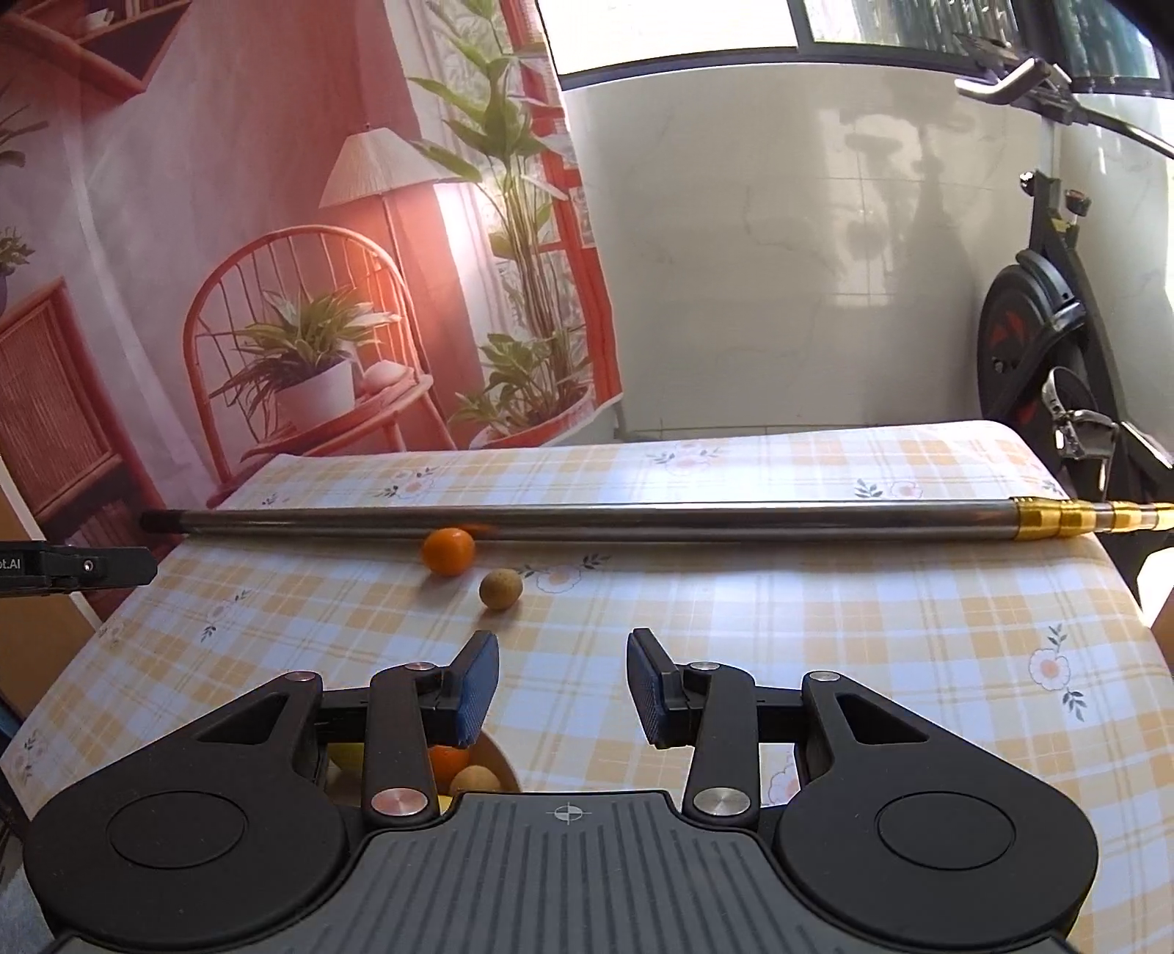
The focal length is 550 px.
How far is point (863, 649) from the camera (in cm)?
26.6
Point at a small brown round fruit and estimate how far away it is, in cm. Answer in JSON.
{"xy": [503, 584], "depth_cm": 35.5}
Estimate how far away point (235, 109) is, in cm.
55.6
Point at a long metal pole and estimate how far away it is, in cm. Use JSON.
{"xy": [1021, 518], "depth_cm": 27.6}
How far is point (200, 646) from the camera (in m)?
0.393
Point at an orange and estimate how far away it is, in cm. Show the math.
Position in the image: (450, 548)
Edge pixels: (421, 552), (474, 552)
Span in the image = 474 - 421 = 53 px
Real span ≈ 4.0 cm
Distance = focal length * real span / span in the image = 550 * 4.0 / 53 = 41.5 cm
